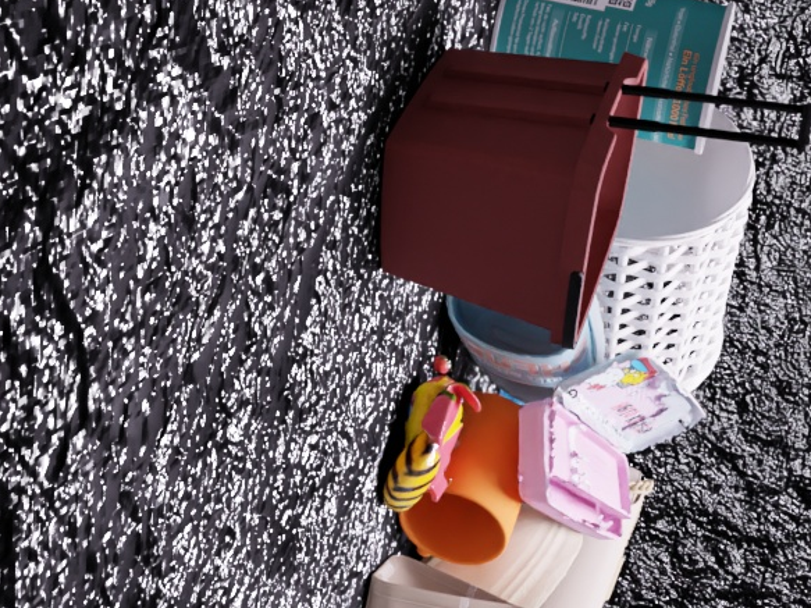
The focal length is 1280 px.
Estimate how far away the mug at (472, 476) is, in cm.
90.9
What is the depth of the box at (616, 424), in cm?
93.5
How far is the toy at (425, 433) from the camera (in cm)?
82.0
